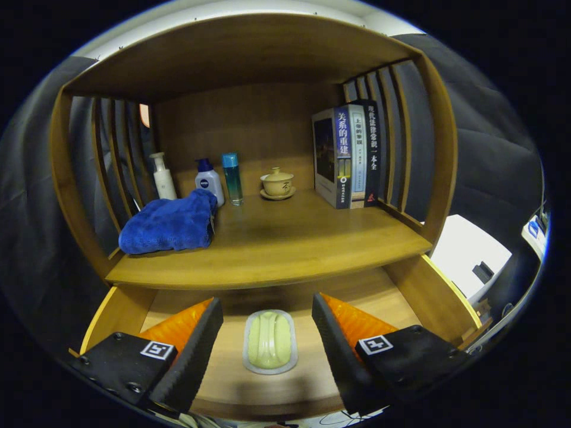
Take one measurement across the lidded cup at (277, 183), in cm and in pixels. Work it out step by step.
Physical size: about 7.4 cm
Endpoints: (261, 183), (292, 183)
Size in the image = 292 - 261 = 31 px
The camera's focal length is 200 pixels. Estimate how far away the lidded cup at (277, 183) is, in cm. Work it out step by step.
Distance from the camera = focal length * physical size / size in the image = 200 * 7.4 / 31 = 47.7 cm
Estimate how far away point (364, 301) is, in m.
0.291
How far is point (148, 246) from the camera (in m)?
0.265
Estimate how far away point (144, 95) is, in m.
0.291
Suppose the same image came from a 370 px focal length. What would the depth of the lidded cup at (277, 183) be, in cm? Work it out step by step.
Distance from the camera = focal length * physical size / size in the image = 370 * 7.4 / 31 = 88.3 cm
